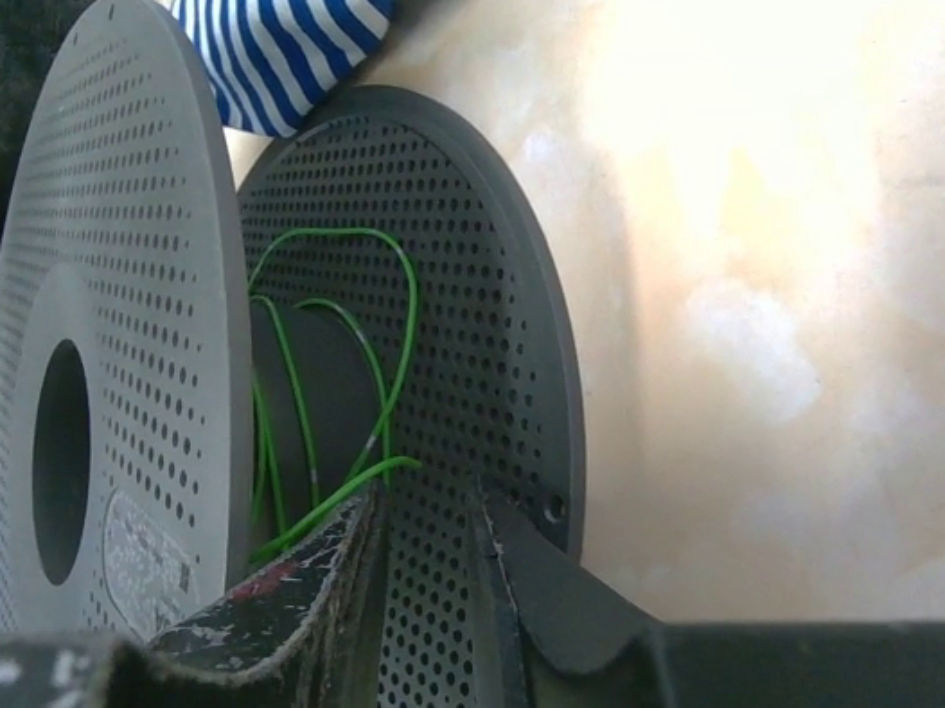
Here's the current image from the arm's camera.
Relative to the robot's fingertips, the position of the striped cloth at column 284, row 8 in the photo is higher.
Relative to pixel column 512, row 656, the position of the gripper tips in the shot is higher.
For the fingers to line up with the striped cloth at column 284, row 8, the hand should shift 33 mm left.
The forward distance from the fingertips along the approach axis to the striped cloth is 93 mm.
